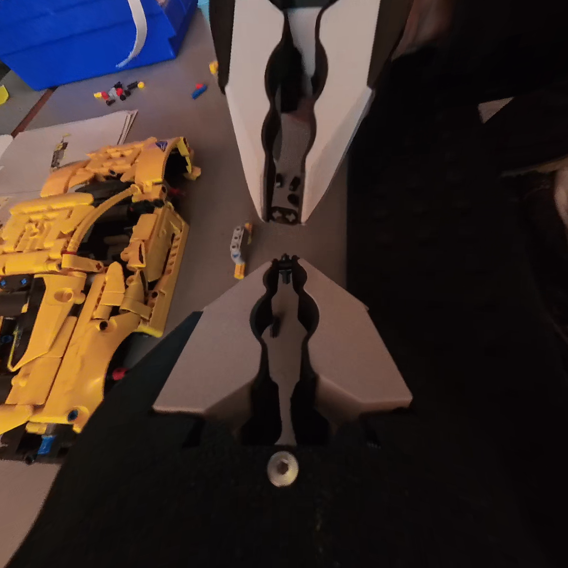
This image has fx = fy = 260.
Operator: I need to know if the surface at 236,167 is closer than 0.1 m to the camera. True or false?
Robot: False
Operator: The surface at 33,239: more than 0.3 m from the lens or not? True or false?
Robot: False
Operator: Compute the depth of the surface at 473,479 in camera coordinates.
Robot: About 0.051 m
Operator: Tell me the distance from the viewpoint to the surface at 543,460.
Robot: About 0.105 m
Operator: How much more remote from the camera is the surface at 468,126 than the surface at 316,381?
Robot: About 0.120 m
